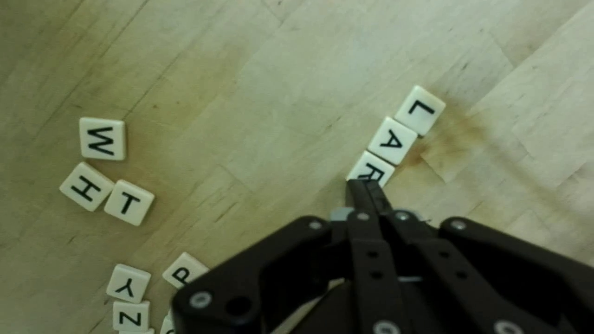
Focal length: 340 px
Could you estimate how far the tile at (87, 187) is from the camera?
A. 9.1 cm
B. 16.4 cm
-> B. 16.4 cm
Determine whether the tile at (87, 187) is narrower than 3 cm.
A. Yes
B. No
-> A. Yes
